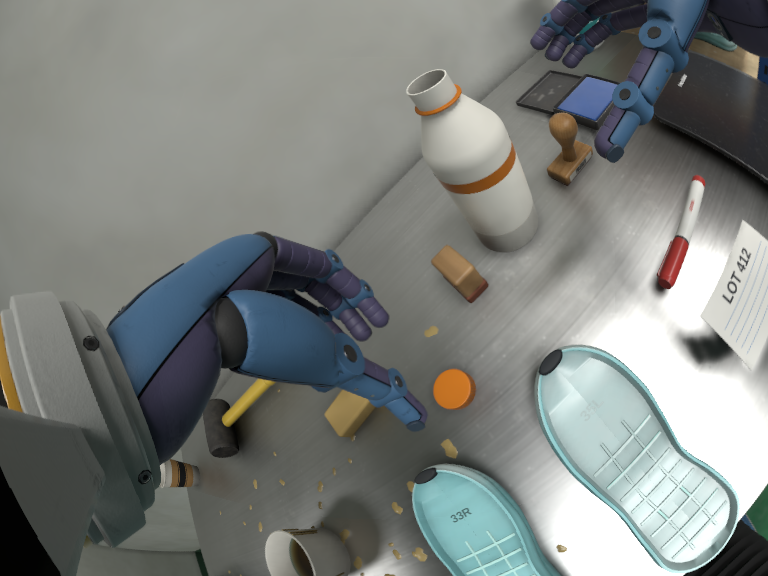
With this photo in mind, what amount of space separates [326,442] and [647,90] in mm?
426

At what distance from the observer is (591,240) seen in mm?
237

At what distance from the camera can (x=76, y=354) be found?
32 millimetres

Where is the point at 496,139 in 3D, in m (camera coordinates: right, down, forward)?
(0.080, -0.106, 0.181)

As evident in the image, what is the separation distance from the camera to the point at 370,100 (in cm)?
35.9

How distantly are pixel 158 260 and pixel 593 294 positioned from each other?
21.19 inches

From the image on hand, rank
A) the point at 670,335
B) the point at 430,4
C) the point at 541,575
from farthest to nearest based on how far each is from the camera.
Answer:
the point at 430,4, the point at 670,335, the point at 541,575

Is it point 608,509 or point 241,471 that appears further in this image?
point 241,471

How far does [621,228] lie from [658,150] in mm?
131

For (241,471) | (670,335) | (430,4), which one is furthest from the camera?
(241,471)

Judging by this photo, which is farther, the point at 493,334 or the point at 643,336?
the point at 493,334

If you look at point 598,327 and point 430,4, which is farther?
point 430,4

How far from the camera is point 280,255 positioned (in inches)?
5.27

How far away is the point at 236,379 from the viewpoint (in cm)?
50.9

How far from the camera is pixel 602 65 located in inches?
11.25

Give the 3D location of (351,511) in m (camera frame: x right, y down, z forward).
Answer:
(-0.037, 0.254, 0.266)

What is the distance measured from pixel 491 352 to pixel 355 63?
0.39 m

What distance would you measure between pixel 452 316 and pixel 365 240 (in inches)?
7.66

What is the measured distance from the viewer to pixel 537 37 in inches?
5.91

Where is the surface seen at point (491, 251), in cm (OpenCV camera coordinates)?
(11.6, -3.9, 30.3)

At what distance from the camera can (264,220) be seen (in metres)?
0.40

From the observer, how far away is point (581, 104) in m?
0.28

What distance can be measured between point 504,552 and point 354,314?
23.1 centimetres
